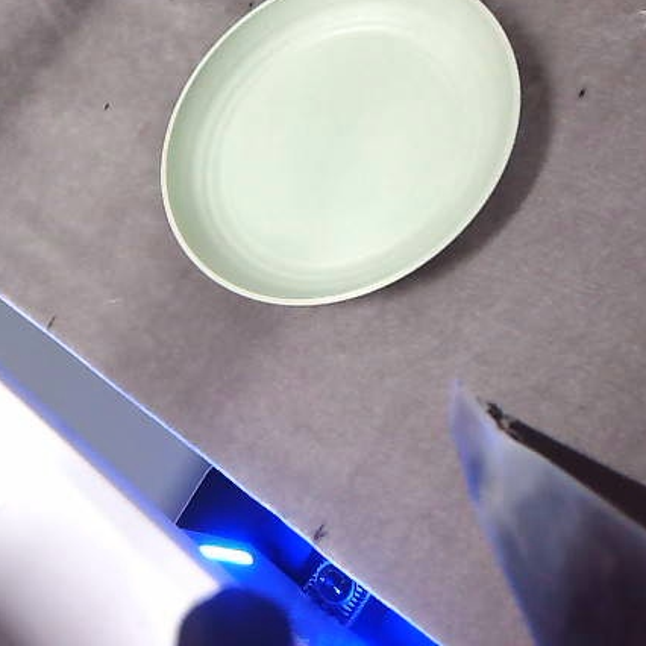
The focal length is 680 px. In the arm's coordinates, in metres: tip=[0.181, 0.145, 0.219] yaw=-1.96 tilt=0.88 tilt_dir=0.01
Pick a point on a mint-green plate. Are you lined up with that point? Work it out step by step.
Mint-green plate: at (341, 131)
Where the gripper would land if lowered straight down: (418, 513)
Offset right in the picture ≈ -0.019 m
Offset up in the picture ≈ 0.205 m
Picture right, in the arm's axes = (cos(yaw), sin(yaw)) = (cos(-1.96), sin(-1.96)) = (-0.379, -0.925)
Picture up, in the arm's axes = (-sin(yaw), cos(yaw)) = (0.925, -0.379)
Move = offset right × picture right + offset up × picture up = -0.019 × (-0.379, -0.925) + 0.205 × (0.925, -0.379) = (0.197, -0.060) m
Target = tip + move = (0.181, 0.145) + (0.197, -0.060) = (0.378, 0.085) m
Length of the move = √(0.197² + (-0.060)²) = 0.206 m
Lined up (within 0.02 m)? 0.206 ≥ 0.02, so no
